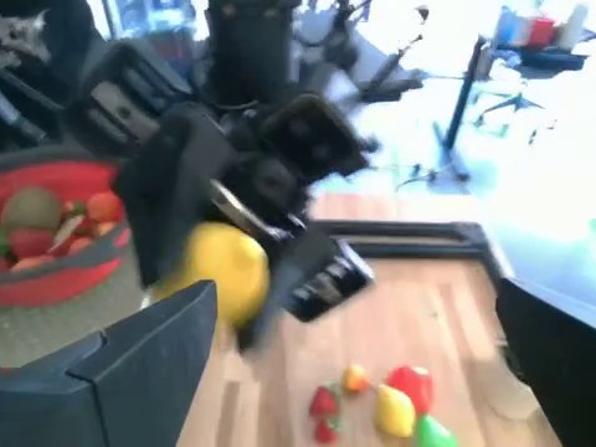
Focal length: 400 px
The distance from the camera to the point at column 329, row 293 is 25.0 centimetres.
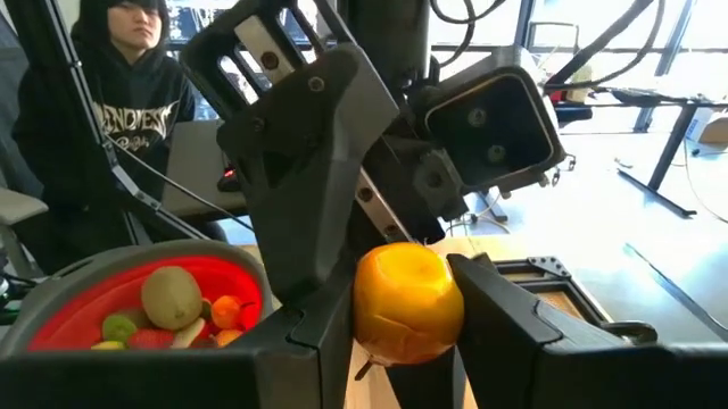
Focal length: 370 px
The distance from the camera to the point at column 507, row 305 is 7.2 centimetres.
